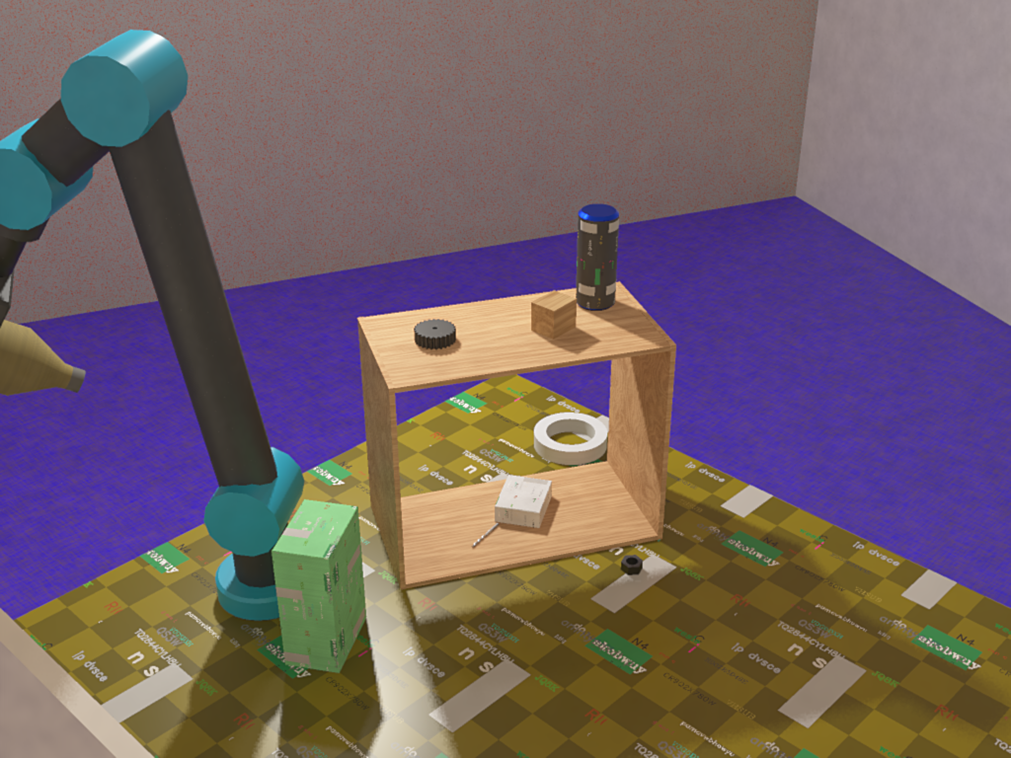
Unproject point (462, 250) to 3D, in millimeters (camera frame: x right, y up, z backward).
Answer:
(-154, 462, -4437)

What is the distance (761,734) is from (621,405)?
0.535 metres

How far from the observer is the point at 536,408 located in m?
2.012

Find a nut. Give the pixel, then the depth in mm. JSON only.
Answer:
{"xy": [631, 565], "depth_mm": 1636}

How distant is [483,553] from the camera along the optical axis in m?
1.670

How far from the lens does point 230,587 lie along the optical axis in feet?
5.136

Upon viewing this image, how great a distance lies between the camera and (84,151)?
1322 millimetres

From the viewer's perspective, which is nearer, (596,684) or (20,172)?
(20,172)

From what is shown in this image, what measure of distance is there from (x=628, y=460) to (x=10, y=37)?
8.637 feet

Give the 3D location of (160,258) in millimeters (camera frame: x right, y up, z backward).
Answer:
(-376, 132, -1350)

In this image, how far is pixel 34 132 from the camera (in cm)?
133.4

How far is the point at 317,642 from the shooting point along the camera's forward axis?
4.798ft

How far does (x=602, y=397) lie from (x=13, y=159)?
2.366 meters

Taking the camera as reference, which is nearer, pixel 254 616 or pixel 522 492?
pixel 254 616

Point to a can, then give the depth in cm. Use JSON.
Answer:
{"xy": [596, 257], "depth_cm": 159.8}

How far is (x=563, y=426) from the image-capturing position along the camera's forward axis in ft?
6.376

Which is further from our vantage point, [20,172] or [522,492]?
[522,492]

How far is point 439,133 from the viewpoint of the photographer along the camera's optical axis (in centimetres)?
419.5

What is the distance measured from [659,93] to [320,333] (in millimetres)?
1539
